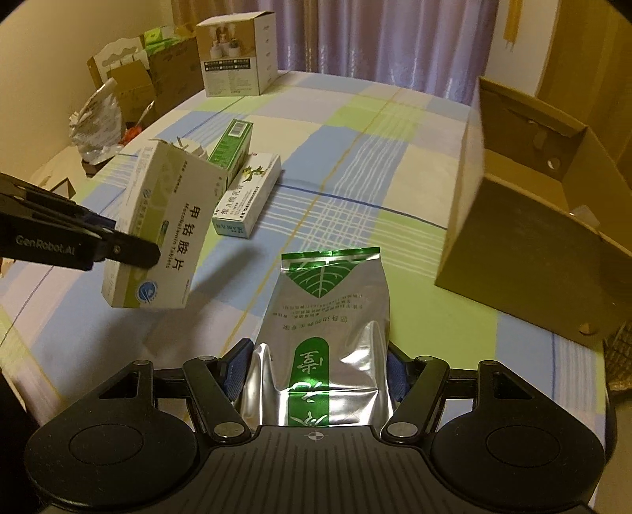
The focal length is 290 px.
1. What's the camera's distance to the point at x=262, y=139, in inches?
16.7 in from the camera.
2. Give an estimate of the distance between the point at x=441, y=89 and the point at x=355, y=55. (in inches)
roughly 18.3 in
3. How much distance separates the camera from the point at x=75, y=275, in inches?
Roughly 10.7 in.
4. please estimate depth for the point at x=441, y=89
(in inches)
Maybe 46.6 in.
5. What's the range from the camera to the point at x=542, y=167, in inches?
15.0 in, roughly.
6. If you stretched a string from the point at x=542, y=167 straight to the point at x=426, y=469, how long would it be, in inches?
That's roughly 21.7 in.
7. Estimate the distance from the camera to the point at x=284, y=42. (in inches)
Somewhere near 46.8 in.
